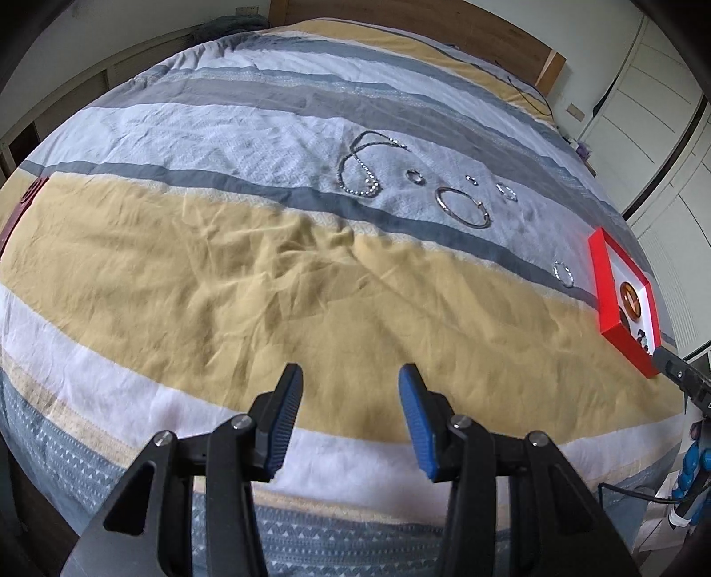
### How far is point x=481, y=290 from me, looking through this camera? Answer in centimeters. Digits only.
21.9

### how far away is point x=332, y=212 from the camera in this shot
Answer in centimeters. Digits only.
22.9

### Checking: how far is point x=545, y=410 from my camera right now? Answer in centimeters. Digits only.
17.4

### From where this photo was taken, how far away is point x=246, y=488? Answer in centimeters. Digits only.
5.1

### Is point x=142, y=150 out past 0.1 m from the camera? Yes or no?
yes

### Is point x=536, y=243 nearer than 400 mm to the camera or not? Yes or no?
yes

